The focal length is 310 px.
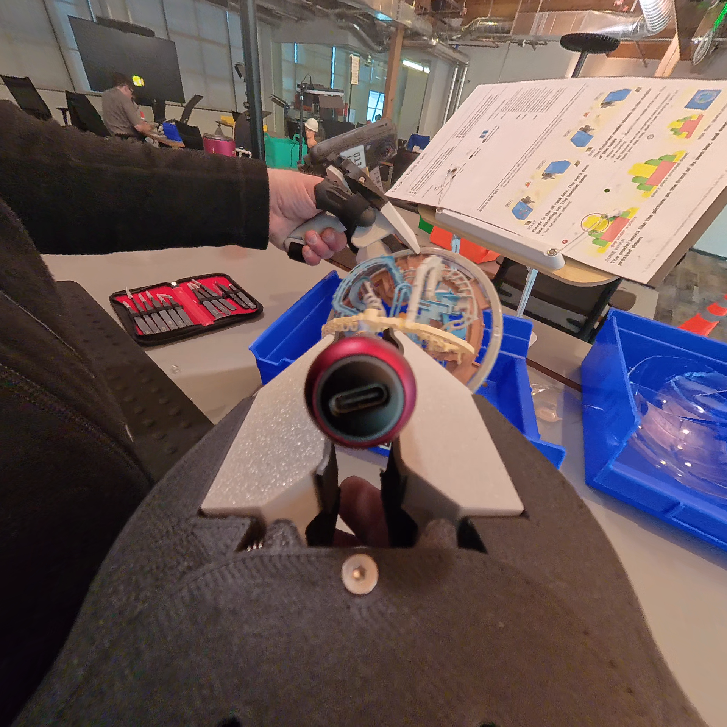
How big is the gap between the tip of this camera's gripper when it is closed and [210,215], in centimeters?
27.5

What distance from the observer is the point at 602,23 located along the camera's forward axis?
431.0 cm

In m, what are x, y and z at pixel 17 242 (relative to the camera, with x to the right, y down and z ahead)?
(-0.199, -0.070, 0.175)

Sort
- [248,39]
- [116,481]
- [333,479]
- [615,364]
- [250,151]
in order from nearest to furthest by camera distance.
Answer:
[333,479], [116,481], [615,364], [248,39], [250,151]

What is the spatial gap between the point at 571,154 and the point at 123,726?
1.997ft

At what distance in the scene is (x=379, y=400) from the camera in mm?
54

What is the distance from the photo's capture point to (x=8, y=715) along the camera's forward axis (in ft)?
0.527

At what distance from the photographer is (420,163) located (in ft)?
1.870

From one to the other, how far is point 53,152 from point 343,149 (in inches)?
10.82

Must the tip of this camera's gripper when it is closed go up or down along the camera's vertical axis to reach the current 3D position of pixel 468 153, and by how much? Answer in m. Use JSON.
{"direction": "up", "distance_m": 0.340}

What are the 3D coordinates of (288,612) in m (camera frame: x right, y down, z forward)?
(-0.011, 0.037, 0.045)

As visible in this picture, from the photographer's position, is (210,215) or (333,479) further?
(210,215)

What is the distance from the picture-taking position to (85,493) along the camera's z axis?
0.168 m

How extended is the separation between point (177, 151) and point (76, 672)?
0.395m

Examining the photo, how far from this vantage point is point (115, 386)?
0.323 metres

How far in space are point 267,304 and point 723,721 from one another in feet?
2.067

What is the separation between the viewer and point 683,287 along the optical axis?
13.215 feet

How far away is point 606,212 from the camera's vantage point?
15.26 inches

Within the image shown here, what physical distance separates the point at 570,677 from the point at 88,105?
16.896 feet

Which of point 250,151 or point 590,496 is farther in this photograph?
point 250,151

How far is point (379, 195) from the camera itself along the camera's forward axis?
33.3cm

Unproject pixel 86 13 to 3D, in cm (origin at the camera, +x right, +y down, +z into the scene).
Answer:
(-416.4, -525.6, 458.0)

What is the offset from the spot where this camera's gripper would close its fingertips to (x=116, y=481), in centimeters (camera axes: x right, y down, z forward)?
(-15.1, 8.7, 3.3)

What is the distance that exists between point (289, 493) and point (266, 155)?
3.622 metres

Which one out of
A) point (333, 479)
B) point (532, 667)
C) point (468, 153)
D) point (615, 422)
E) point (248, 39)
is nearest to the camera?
point (532, 667)

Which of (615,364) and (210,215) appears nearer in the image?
(210,215)

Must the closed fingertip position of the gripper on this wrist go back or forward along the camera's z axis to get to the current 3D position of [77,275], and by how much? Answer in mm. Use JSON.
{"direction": "forward", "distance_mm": 368}
